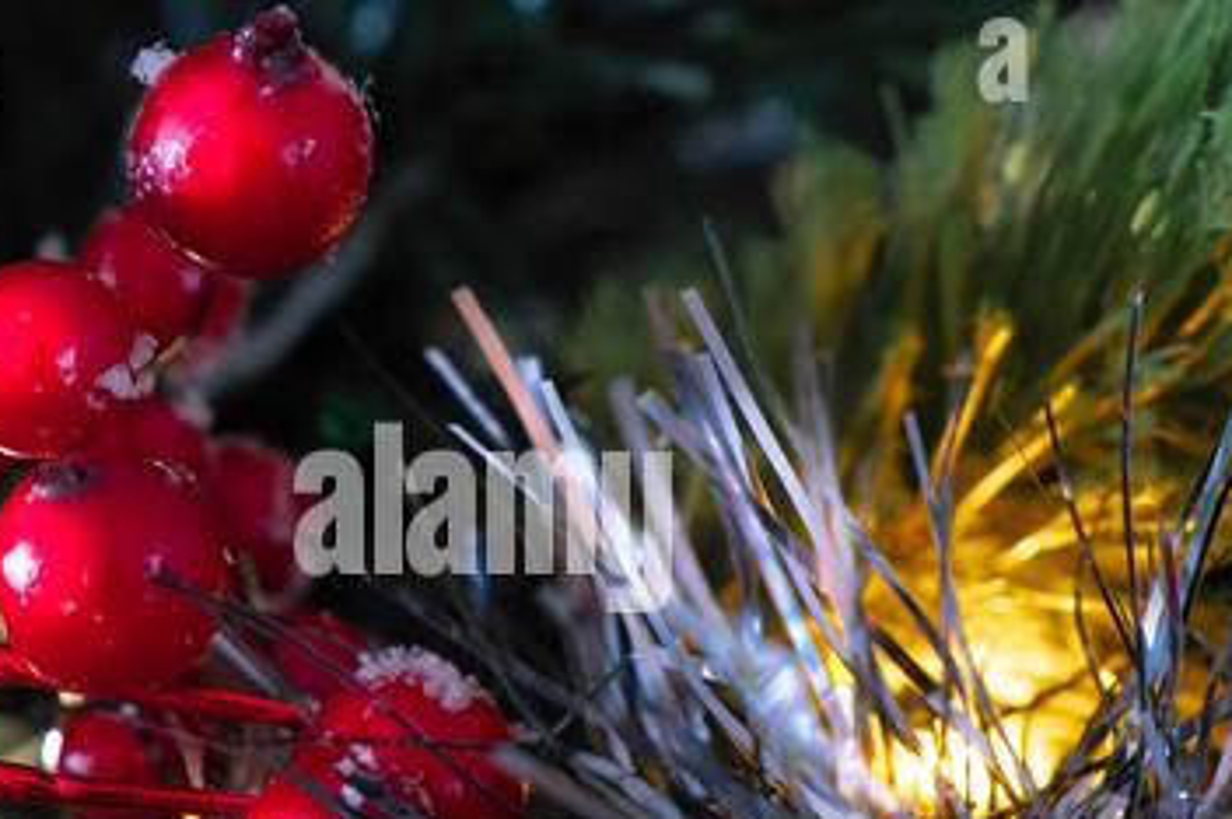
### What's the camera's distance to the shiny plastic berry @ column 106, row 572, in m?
Approximately 0.163 m

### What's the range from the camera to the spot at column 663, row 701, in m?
Approximately 0.154 m

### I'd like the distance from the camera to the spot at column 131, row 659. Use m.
Approximately 0.166 m

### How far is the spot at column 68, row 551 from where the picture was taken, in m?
Approximately 0.163 m

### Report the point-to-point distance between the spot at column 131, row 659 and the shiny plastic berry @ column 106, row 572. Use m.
Approximately 0.006 m

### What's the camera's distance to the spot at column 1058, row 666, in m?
Approximately 0.187 m

